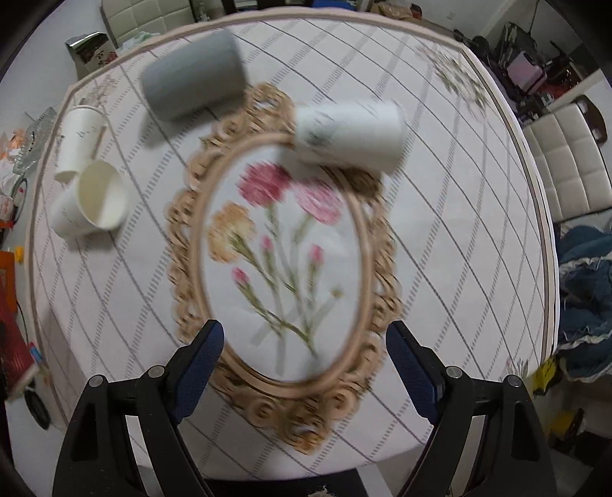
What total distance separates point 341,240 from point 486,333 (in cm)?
21.3

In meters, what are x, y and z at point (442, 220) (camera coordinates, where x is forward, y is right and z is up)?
(0.216, 0.145, 0.041)

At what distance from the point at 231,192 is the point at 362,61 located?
0.844 ft

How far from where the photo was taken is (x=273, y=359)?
0.192 metres

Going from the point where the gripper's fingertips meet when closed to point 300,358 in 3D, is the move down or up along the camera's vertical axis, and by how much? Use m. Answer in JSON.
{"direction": "down", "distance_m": 0.050}

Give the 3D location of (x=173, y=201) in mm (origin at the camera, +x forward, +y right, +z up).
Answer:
(197, -125, 55)

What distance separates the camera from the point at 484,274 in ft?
0.706

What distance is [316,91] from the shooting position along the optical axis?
0.717ft

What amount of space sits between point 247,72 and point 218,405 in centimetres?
37.0

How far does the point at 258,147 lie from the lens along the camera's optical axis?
20.7 cm

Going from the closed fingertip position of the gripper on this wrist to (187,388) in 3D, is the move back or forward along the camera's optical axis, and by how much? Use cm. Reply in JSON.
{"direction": "back", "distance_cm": 6.7}

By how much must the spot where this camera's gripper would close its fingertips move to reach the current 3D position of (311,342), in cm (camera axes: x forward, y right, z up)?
(6.6, 0.5, -3.6)

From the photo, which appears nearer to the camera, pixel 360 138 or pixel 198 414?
pixel 360 138

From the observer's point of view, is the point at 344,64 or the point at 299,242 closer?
the point at 299,242

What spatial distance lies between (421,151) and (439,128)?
0.194ft

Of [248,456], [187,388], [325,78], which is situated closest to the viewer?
[187,388]

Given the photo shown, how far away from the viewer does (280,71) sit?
8.60 inches

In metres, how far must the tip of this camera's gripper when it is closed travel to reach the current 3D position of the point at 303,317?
0.069

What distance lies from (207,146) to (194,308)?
15.8 cm

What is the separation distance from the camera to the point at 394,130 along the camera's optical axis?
0.149 meters

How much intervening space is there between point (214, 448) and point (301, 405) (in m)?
0.114

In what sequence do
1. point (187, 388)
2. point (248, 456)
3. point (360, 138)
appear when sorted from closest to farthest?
point (187, 388), point (360, 138), point (248, 456)

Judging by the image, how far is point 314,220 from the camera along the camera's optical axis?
20.5 centimetres

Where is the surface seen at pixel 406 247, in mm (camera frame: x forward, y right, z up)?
(210, 97, 11)

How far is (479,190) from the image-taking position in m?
0.225

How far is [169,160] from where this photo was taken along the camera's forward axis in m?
0.200

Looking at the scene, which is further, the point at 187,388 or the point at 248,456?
the point at 248,456
